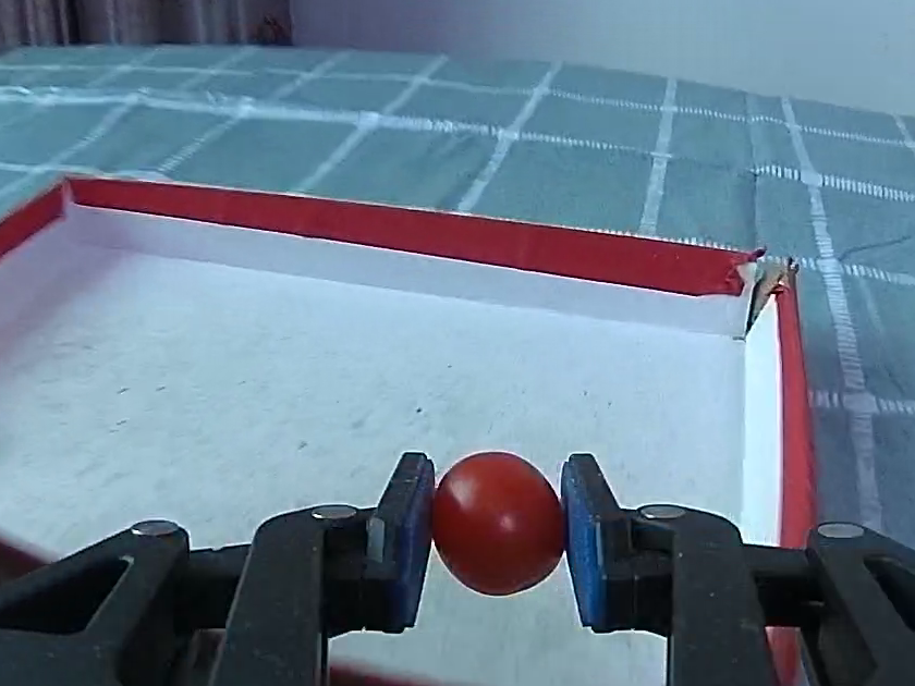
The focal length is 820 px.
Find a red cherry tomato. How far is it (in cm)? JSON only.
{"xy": [495, 509], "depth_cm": 12.5}
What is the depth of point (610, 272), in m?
0.311
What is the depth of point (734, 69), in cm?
106.7
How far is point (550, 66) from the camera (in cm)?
63.2
